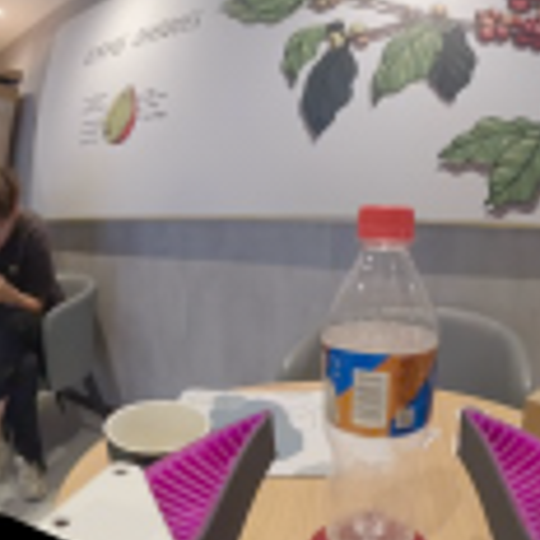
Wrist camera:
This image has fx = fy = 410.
Tell me if the point at <281, 81> is beyond 3m from the camera. Write 1 for yes and 0 for no.
0

between the point at <225, 11> and the point at <533, 286> which is further from camera
Answer in a sentence.
Between the point at <225, 11> and the point at <533, 286>, the greater distance from the camera belongs to the point at <225, 11>.

Find the real distance, not the image one, between the point at <304, 365> and the point at <486, 114>. (Unit: m) Round it. Answer in a sentence.
In the real scene, the point at <304, 365> and the point at <486, 114> are separated by 0.9m, point to point.

How far is the point at <34, 351> away from the point at <281, 81> (m)? Round it. Answer in a sentence.
The point at <34, 351> and the point at <281, 81> sit about 1.4m from each other.

The point at <34, 351>: more than 0.8m from the lens or not? Write 1 for yes and 0 for no.
1

At what distance from the camera does the point at <486, 114> appear (m)? Round it. Answer in a sentence.
The point at <486, 114> lies at roughly 1.1m from the camera.

